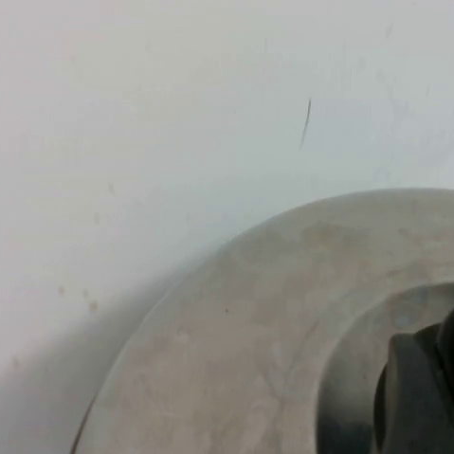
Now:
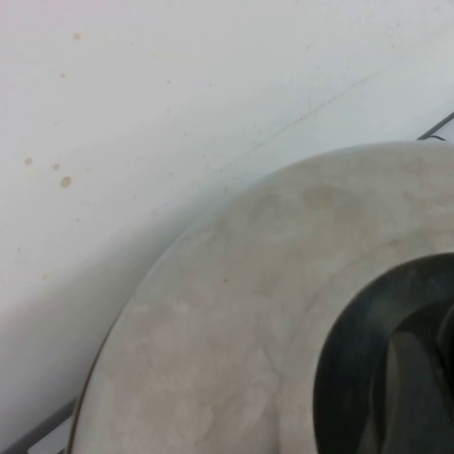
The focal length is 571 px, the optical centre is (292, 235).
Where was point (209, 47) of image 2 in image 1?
[230, 186]
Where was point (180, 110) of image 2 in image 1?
[203, 239]
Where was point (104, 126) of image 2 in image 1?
[136, 256]
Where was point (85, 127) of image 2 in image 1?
[120, 258]
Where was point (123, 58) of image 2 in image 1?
[156, 200]
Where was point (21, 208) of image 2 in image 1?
[59, 331]
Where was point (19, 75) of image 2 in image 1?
[68, 219]
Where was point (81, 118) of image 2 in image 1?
[118, 251]
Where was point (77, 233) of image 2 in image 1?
[106, 351]
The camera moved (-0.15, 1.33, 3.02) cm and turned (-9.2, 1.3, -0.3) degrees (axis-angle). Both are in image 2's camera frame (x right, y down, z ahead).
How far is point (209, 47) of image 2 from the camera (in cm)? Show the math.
In image 1: (230, 186)
Lens distortion: small
With the camera's turn undone = (230, 186) rotated by (9.2, -1.3, 0.3) degrees = (215, 91)
Disparity in y = 91 − 47 = 44 px
Pixels from centre = 91 − 235 = -144 px
Depth = (focal length × move down − pixels from centre × move ahead) / disparity = (571 × 1.33 − (-144) × 3.02) / 44 = (759.43 − (-434.88)) / 44 = 1194.31 / 44 = 27.1 cm
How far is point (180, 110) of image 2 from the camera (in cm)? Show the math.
In image 1: (203, 239)
Lens distortion: small
With the camera's turn undone = (203, 239) rotated by (9.2, -1.3, 0.3) degrees = (189, 146)
Disparity in y = 146 − 110 = 36 px
Pixels from centre = 146 − 235 = -89 px
Depth = (focal length × move down − pixels from centre × move ahead) / disparity = (571 × 1.33 − (-89) × 3.02) / 36 = (759.43 − (-268.78)) / 36 = 1028.21 / 36 = 28.6 cm
